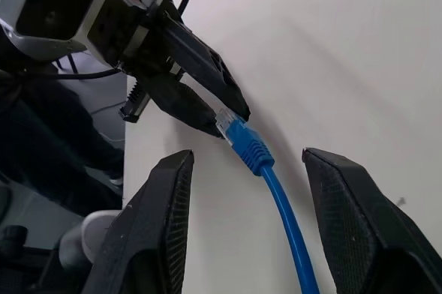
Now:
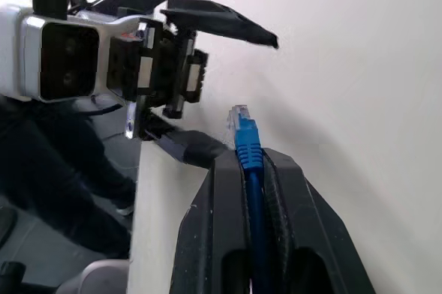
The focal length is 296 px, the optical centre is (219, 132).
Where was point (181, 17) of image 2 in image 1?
moved
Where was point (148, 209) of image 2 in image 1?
[137, 149]
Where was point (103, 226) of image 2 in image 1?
[98, 194]
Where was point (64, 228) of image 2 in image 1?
[60, 198]
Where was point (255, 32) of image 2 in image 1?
moved
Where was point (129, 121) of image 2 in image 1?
moved
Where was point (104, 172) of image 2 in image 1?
[95, 143]
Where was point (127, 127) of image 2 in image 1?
moved
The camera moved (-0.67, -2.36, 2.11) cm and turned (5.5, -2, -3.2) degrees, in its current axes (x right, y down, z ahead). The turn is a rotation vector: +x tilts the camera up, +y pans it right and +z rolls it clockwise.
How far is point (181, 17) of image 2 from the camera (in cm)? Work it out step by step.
In image 1: it moved, so can't triangulate
Estimated depth ≈ 17.9 cm
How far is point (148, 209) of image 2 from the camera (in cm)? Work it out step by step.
In image 1: (137, 149)
Lens distortion: small
Without the rotation = (137, 149) rotated by (-5.5, 2, 3.2) degrees = (146, 173)
Shift in y = 173 - 209 = -36 px
Pixels from centre = 173 - 132 = 41 px
Depth = (focal length × move down - pixels from centre × move ahead) / shift = (296 × (-2.36) - 41 × 2.11) / (-36) = (-698.56 - 86.51) / (-36) = -785.07 / (-36) = 21.8 cm
